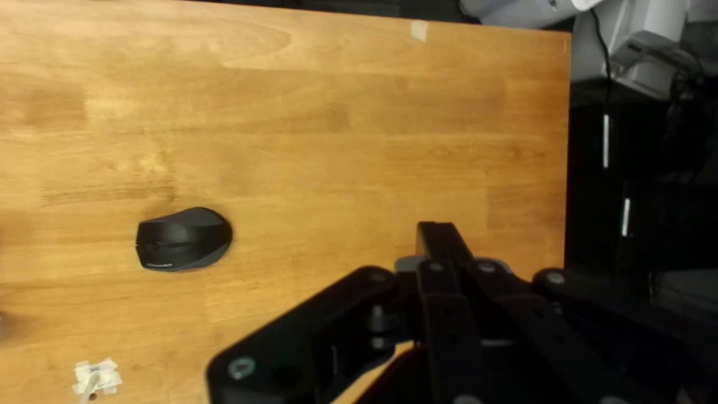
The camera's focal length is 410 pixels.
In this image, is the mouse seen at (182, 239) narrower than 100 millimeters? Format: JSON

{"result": true}

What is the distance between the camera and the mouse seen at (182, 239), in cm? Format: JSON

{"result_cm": 45.4}

